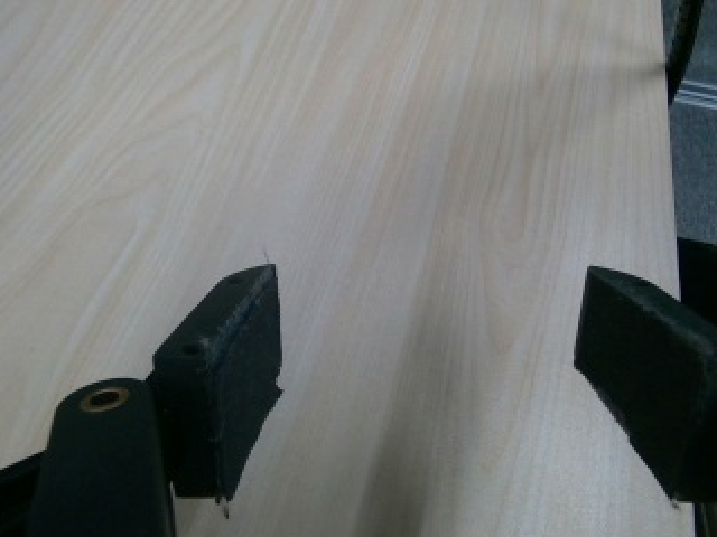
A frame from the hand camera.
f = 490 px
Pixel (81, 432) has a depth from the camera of 0.062 metres.
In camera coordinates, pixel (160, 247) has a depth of 0.211 metres.
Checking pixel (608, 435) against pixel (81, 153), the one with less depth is pixel (608, 435).
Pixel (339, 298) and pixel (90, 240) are 0.110 metres apart.
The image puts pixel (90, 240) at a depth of 0.213 metres.
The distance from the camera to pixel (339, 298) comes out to 0.196 metres.
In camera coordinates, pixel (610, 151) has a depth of 0.231 metres.
